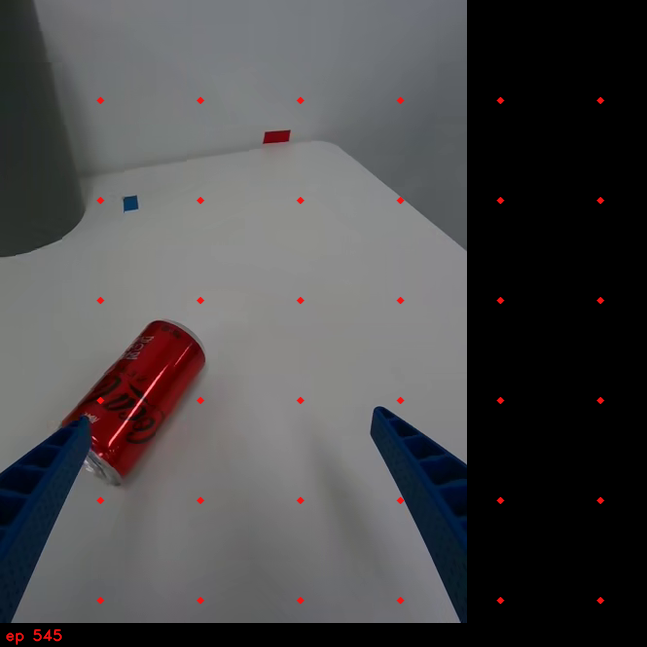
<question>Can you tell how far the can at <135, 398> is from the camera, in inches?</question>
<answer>9.2 inches</answer>
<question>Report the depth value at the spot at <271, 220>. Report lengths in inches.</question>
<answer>17.9 inches</answer>
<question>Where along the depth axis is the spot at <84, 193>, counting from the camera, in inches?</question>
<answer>20.7 inches</answer>
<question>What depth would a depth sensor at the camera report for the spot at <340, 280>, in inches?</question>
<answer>14.7 inches</answer>
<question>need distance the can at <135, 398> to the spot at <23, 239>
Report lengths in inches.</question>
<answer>11.2 inches</answer>
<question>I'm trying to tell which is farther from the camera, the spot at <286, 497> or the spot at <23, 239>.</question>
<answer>the spot at <23, 239></answer>
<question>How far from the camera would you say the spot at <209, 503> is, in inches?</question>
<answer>9.2 inches</answer>
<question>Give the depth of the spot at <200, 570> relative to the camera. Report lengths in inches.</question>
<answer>8.2 inches</answer>
